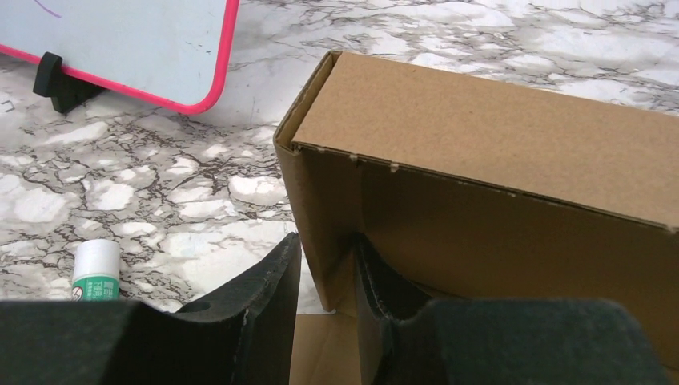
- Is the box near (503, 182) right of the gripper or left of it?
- Right
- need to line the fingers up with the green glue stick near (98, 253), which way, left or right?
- Left
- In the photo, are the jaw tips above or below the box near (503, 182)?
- Below
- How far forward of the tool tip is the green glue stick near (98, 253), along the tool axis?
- About 11 millimetres
